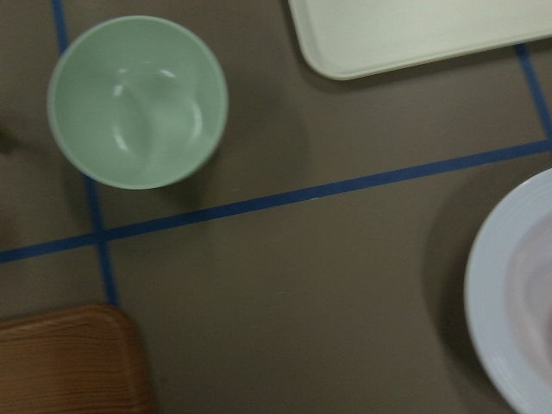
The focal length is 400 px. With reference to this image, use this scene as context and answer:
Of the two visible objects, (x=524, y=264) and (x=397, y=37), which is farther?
(x=397, y=37)

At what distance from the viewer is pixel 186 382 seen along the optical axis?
1.085 feet

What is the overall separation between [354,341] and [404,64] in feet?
0.769

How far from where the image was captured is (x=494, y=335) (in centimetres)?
29.3

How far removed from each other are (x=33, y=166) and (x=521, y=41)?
17.08 inches

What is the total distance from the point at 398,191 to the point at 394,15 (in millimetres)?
156

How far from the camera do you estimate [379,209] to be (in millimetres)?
336

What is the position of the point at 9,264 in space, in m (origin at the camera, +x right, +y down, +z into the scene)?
(-0.232, 0.048, 0.347)

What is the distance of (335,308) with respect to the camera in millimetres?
330

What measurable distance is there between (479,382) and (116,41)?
388 millimetres

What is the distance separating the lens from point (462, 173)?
0.336m

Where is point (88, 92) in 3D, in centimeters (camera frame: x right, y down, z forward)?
(-14.7, -9.1, 31.4)

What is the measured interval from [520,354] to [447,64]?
24.1 centimetres

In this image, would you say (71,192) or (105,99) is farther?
(71,192)

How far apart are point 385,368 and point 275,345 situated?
0.295ft

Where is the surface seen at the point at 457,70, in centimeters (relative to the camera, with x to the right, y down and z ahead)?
(15.7, -12.0, 34.5)

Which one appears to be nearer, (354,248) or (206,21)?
(354,248)

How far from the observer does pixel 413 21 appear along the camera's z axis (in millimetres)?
349

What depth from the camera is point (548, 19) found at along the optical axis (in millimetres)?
343

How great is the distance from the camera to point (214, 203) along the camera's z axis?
344 millimetres

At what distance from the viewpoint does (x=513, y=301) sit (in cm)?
30.3
